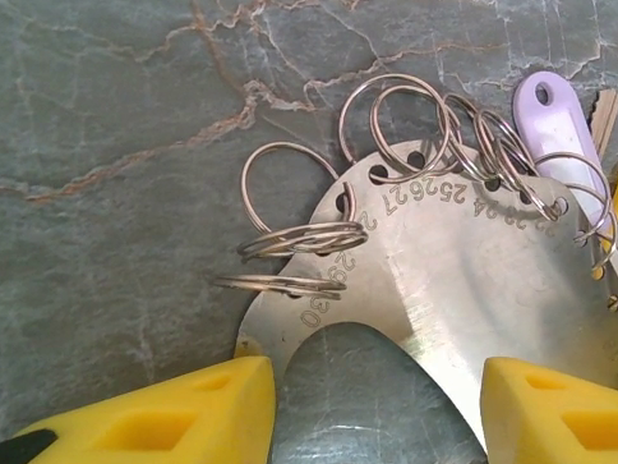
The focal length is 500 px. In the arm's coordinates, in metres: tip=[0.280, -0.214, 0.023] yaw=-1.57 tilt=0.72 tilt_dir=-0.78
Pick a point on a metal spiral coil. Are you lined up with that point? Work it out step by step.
Metal spiral coil: pixel (506, 161)
Going straight down, the gripper lands at: (343, 363)
Gap right in the picture ≈ 0.036 m
Gap up in the picture ≈ 0.043 m
Picture right, in the arm's axes = (cos(yaw), sin(yaw)) = (cos(-1.57), sin(-1.57)) = (0.001, -1.000)
Picture up, in the arm's axes = (-sin(yaw), cos(yaw)) = (1.000, 0.001)
Move = gap right · picture right + gap up · picture up = 0.036 · (0.001, -1.000) + 0.043 · (1.000, 0.001) = (0.043, -0.036) m
Goal = tip + move = (0.280, -0.214) + (0.043, -0.036) = (0.323, -0.250) m
Length of the move = √(0.043² + (-0.036)²) = 0.056 m
Lined up (within 0.02 m)? 0.056 ≥ 0.02, so no
